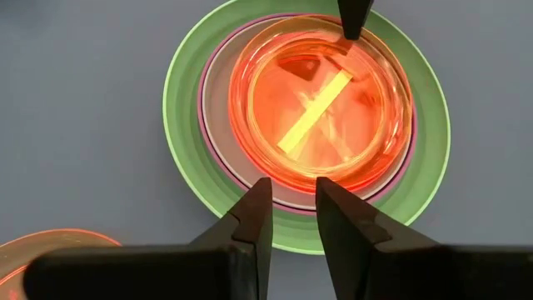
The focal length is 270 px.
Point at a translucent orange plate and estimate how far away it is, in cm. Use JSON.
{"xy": [360, 118], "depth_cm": 26.8}
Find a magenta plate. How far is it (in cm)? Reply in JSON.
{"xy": [218, 158], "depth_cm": 22.0}
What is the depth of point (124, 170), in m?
0.241
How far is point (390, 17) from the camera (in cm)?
35.3
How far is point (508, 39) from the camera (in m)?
0.372
